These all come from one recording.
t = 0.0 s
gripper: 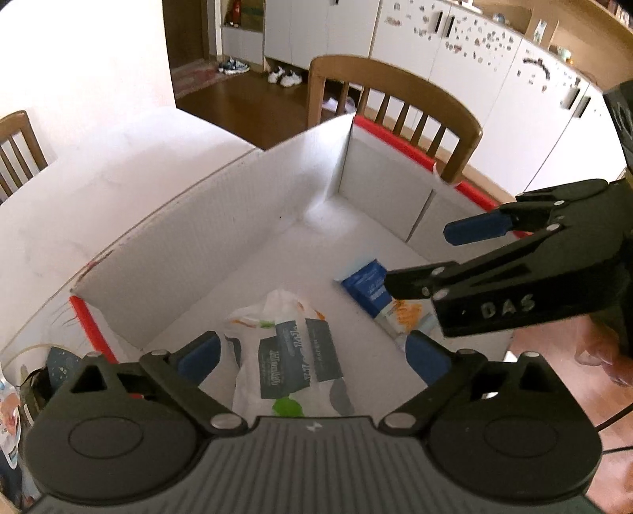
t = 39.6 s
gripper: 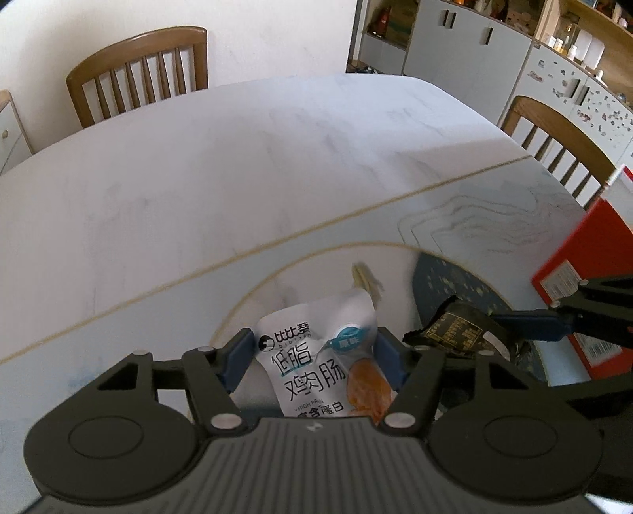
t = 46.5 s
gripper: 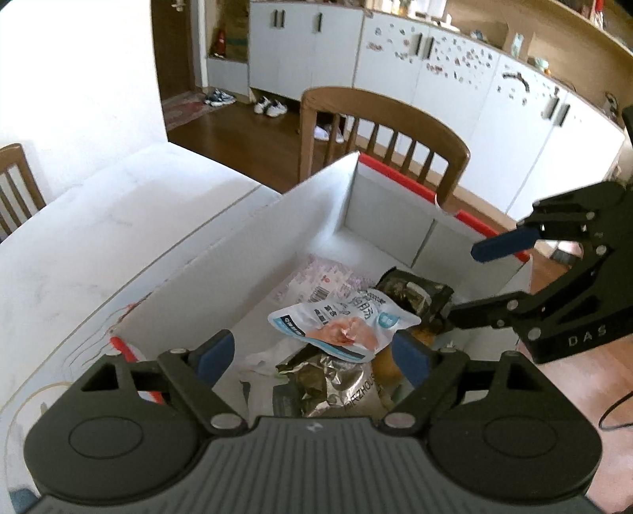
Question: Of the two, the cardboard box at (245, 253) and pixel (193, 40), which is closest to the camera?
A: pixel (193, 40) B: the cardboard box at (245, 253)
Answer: B: the cardboard box at (245, 253)

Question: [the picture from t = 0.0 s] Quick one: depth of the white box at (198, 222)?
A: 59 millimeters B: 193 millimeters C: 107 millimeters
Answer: B: 193 millimeters

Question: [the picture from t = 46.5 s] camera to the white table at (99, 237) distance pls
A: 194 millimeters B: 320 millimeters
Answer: B: 320 millimeters

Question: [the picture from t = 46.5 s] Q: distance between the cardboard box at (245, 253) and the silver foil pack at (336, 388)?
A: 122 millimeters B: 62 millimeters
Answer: A: 122 millimeters

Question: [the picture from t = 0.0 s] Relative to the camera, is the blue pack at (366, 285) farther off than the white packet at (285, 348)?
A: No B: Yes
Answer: B: Yes

